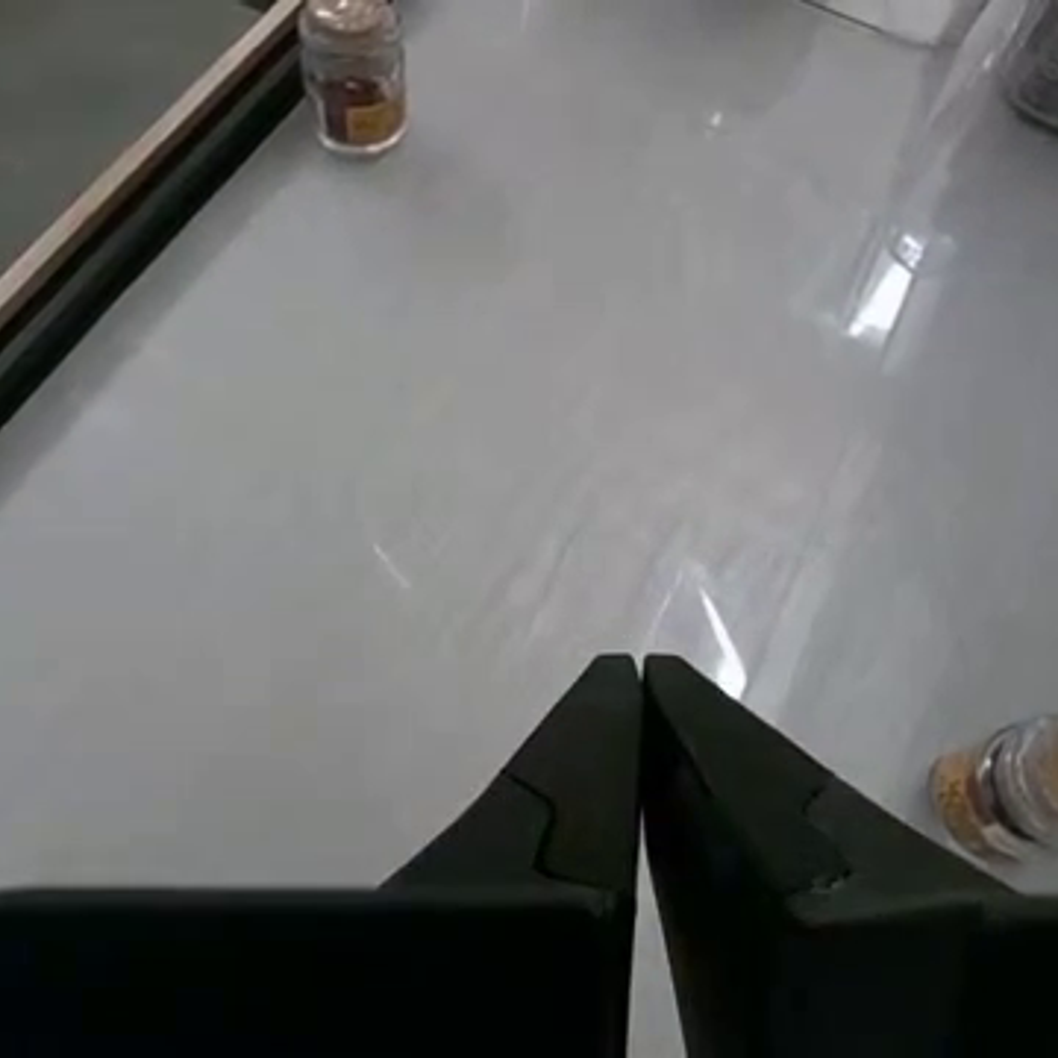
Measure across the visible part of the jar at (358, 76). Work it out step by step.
Real size ≈ 3.8 cm
Edges: (306, 80), (400, 74)
Apparent size = √((400 - 306)² + (80 - 74)²) = 94 px
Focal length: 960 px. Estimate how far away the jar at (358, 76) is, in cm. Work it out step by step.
Depth = focal length × real size / apparent size = 960 × 3.8 / 94 = 38.8 cm
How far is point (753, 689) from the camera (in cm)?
33.2
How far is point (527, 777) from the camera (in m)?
0.073
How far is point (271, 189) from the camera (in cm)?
39.7
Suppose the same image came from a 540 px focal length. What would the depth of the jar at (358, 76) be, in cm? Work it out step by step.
Depth = focal length × real size / apparent size = 540 × 3.8 / 94 = 21.8 cm
